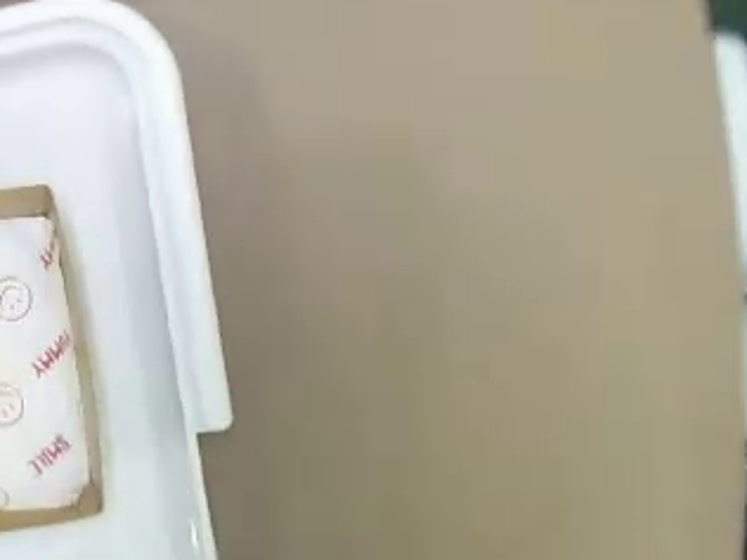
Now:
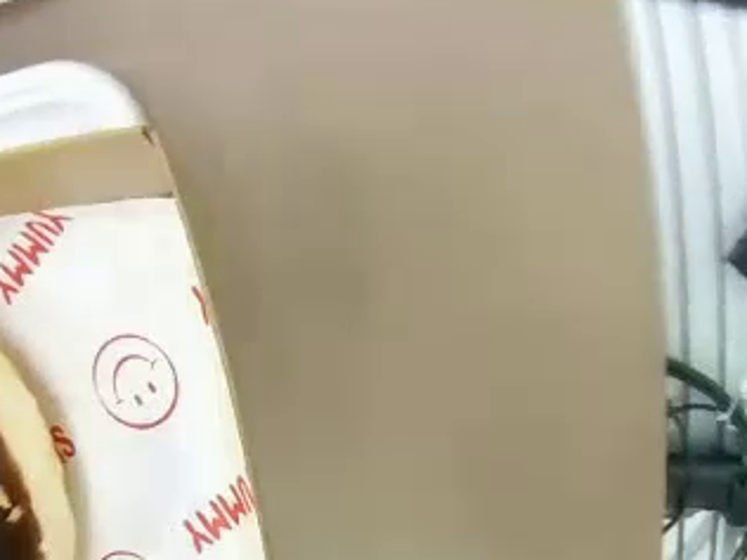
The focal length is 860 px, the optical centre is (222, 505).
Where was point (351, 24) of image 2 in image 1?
out of view
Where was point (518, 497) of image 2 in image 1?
[594, 549]
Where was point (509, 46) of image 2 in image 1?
[592, 29]
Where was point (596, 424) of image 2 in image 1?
[678, 459]
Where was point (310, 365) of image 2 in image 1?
[364, 392]
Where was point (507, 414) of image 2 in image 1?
[585, 451]
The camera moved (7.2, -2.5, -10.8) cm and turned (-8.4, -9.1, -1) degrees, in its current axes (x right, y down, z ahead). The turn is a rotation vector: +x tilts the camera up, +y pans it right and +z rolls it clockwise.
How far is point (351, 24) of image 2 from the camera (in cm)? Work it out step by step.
Same point in image 1: out of view, so can't triangulate
Depth by eye: about 36.3 cm
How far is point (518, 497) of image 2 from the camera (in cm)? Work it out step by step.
Same point in image 1: (594, 549)
Lens distortion: too large to triangulate
Depth by eye: about 45.9 cm
